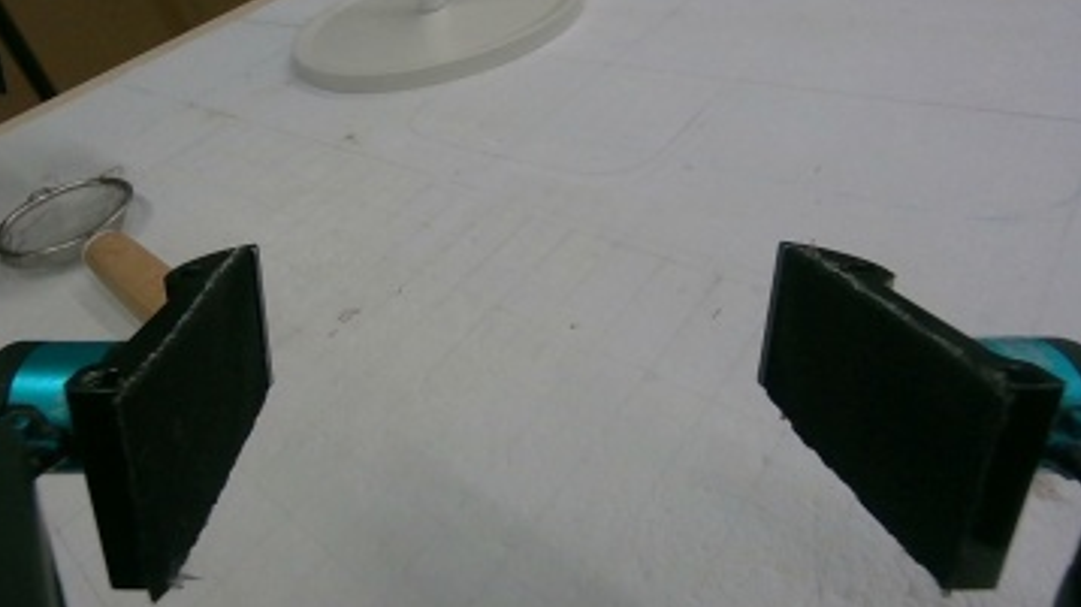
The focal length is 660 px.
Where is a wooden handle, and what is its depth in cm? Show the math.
Location: (119, 261)
Edge pixels: (111, 288), (147, 252)
Size in pixels = sqrt((147 - 111)^2 + (288 - 252)^2) = 51 px
True size ≈ 2.0 cm
Distance = focal length * true size / size in pixels = 660 * 2.0 / 51 = 25.9 cm
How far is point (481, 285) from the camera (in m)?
0.241
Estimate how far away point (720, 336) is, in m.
0.197
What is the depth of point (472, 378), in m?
0.207
